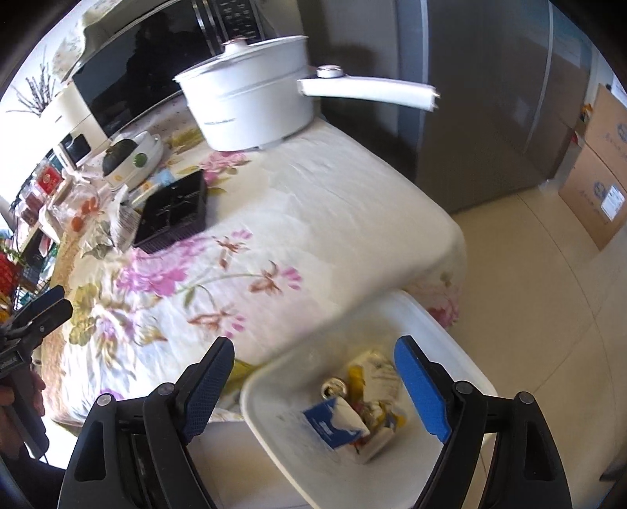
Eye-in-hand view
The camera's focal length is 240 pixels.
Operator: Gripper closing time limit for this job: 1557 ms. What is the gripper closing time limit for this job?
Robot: 1557 ms
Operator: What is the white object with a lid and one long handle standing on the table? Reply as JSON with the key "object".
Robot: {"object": "cooking pot"}
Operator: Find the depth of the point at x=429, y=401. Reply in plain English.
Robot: It's 7.3 centimetres away.
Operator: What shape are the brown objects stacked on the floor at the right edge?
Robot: They are box-shaped, with flat sides and straight edges.
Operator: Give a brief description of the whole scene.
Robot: A table with a floral cloth holds a white pot, a black tray and assorted other items. Below its edge is a white container with some rubbish in it, and gripper fingers reach in from the bottom of the view. Brown boxes stand on a pale tiled floor to the right.
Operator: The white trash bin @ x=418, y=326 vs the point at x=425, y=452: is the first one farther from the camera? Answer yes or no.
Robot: no
